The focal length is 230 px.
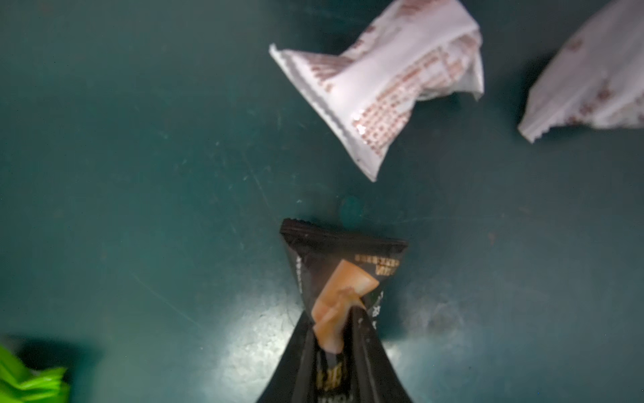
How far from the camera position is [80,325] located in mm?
125

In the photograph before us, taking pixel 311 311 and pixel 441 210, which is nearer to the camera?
pixel 311 311

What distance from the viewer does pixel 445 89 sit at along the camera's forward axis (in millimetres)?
89

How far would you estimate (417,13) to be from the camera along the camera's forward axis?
0.09m

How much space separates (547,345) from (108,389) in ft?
0.75

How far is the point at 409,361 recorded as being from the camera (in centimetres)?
11.4

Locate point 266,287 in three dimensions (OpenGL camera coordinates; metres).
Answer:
(-0.031, -0.044, -0.119)

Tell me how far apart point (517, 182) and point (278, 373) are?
12.8 centimetres

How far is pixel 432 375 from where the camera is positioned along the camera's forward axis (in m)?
0.11

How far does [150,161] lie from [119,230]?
4.0cm

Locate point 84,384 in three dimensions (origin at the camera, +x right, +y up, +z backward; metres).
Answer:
(-0.134, -0.096, -0.125)

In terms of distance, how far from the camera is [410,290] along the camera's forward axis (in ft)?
0.37

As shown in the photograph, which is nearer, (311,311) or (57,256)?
(311,311)

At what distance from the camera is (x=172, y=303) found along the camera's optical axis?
0.400ft

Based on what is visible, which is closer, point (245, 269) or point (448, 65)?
point (448, 65)

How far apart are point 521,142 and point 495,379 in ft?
0.36

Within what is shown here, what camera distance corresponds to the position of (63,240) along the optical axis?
0.410ft

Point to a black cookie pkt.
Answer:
(341, 255)
